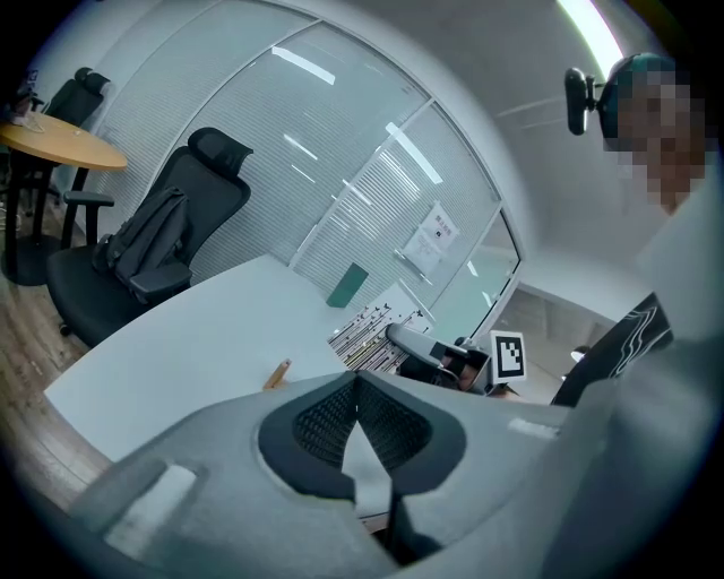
distance from camera to pixel 404,366?
a) 31.1 cm
b) 21.4 cm
Answer: b)
Which lies at the greater depth: pixel 431,176 or pixel 434,282?
a) pixel 434,282
b) pixel 431,176
Answer: a)
Which sits further from the lens, pixel 347,212 or pixel 499,200?
a) pixel 347,212
b) pixel 499,200
Answer: b)
is pixel 502,284 further away than 120 cm from cam
a) Yes
b) No
Answer: a)
